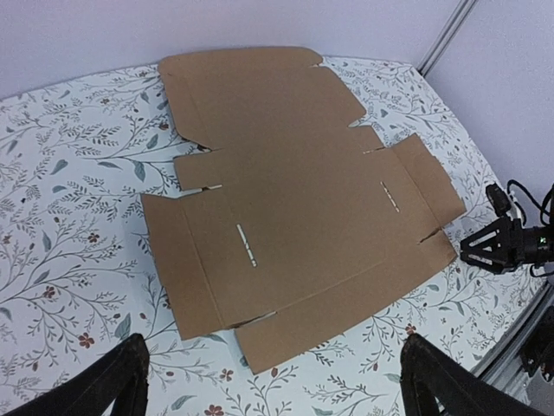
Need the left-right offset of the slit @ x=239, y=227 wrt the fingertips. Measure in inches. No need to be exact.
left: 2 inches

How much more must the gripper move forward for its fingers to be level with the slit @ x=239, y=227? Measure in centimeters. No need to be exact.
27 centimeters

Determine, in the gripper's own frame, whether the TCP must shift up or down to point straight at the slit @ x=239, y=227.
down

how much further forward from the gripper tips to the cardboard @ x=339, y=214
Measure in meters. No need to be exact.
0.32 meters

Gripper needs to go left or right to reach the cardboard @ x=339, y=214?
right

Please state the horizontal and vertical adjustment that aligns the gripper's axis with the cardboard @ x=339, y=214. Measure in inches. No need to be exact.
right: 4 inches, then down: 4 inches

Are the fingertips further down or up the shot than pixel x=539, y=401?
up

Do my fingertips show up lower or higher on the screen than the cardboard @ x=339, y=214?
lower

